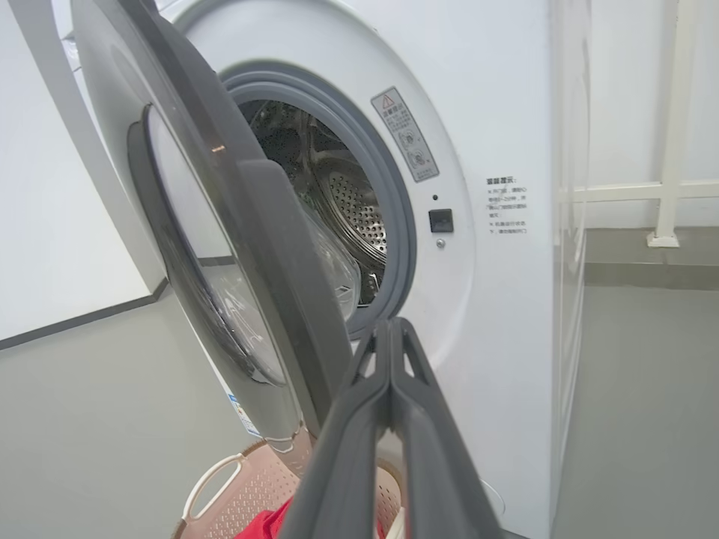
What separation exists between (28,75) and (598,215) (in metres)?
1.835

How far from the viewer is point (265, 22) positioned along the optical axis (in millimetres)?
297

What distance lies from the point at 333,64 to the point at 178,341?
3.556ft

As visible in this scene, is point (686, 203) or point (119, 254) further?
point (119, 254)

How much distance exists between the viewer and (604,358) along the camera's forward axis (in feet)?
2.175

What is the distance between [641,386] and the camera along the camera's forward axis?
59.1 centimetres

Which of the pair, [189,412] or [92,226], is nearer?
[189,412]

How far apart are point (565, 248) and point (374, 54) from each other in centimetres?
23.0

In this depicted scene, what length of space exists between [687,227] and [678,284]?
0.210 metres

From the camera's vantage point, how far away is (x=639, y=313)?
0.748m

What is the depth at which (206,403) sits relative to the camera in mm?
865

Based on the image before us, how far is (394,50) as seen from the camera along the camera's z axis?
263mm

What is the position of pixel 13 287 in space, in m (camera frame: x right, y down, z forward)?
(-1.240, 0.066, 1.315)

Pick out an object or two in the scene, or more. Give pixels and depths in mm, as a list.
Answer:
- drum [347, 209]: 708 mm

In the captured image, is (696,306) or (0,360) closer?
(696,306)

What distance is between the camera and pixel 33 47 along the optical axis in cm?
119.7

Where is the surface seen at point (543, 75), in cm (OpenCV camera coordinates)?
(11.8, -12.4, 22.2)

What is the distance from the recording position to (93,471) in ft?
2.422
